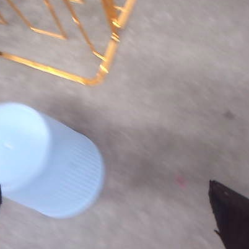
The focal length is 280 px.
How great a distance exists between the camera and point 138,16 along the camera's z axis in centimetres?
31.9

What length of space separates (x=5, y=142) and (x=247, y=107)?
0.218m

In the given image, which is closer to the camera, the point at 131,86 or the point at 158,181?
the point at 158,181

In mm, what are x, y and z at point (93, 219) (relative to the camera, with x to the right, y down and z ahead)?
(-28, 87, 256)

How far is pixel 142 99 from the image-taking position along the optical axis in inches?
11.30

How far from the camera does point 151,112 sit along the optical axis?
0.282 meters

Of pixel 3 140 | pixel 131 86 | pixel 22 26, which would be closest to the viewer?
pixel 3 140

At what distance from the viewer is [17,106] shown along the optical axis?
0.180 m

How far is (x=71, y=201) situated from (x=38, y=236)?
0.059 metres

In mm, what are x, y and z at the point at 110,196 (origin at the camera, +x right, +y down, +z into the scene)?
(-14, 67, 261)

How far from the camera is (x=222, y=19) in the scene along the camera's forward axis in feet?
1.004

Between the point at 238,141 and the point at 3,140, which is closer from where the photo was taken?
the point at 3,140

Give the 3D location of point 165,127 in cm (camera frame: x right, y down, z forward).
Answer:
(3.9, 0.3, 27.6)

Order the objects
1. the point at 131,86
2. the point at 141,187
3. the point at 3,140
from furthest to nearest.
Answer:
1. the point at 131,86
2. the point at 141,187
3. the point at 3,140

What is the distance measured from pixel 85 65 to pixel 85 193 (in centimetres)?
14.1

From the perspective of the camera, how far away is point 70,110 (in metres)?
0.292

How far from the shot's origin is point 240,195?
0.111 meters

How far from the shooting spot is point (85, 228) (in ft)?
0.833

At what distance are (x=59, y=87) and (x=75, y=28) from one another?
7.5cm

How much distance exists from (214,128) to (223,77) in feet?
0.177

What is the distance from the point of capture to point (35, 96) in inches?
11.82

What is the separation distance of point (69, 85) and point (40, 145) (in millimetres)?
143

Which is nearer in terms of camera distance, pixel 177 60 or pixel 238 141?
pixel 238 141
